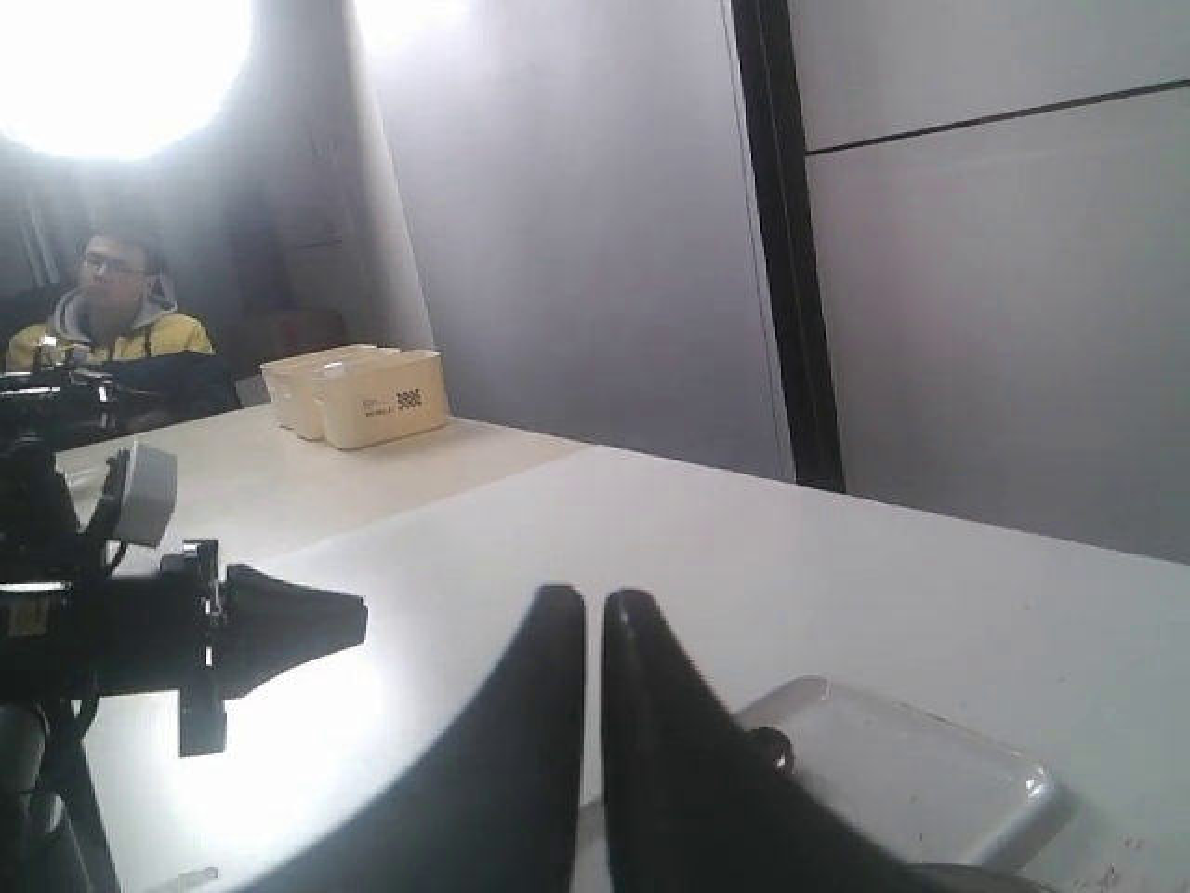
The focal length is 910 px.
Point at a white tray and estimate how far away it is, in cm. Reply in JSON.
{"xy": [936, 791], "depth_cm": 52.9}
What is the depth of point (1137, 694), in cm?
58.2
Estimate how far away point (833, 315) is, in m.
1.584
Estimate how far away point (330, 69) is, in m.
3.068
